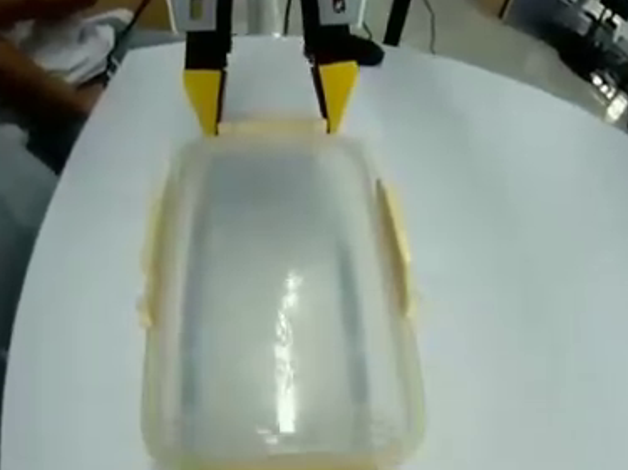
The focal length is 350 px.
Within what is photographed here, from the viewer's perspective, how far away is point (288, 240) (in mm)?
206

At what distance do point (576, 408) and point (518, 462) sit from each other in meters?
0.080

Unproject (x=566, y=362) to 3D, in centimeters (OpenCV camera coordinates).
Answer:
(21.5, 9.1, 22.8)

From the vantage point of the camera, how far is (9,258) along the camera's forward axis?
0.715 feet

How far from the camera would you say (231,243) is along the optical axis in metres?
0.201

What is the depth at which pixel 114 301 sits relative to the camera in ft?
0.699

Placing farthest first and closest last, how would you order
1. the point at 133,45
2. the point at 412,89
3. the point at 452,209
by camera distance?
1. the point at 133,45
2. the point at 412,89
3. the point at 452,209

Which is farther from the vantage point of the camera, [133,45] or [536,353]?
[133,45]

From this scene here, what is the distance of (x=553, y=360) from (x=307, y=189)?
0.233 m

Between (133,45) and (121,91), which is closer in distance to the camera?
(121,91)

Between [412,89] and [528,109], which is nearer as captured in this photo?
[412,89]

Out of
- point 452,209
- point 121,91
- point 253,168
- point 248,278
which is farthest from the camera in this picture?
point 121,91

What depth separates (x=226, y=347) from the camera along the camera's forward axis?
0.559 feet

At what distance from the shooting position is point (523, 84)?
1.678 feet

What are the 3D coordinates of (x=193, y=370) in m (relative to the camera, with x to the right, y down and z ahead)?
(-0.061, 0.067, 0.162)

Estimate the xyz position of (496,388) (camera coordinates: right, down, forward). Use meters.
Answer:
(0.132, 0.101, 0.209)

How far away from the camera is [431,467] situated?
0.175 m

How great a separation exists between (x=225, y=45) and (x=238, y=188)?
8.9 cm

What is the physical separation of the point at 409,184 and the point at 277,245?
0.506 ft

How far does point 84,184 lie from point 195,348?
0.207 m

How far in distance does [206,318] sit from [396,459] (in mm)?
129

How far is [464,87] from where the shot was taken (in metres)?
0.441

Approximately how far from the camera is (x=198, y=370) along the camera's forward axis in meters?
0.162
